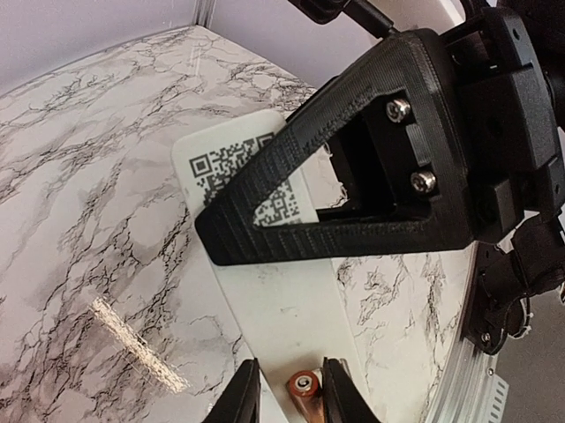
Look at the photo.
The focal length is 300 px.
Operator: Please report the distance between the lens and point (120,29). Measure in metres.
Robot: 0.44
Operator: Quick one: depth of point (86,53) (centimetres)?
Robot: 41
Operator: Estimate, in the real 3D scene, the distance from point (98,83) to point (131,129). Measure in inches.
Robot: 5
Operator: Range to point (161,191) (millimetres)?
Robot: 295
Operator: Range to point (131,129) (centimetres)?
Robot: 33
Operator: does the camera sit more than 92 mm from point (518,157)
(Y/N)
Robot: N
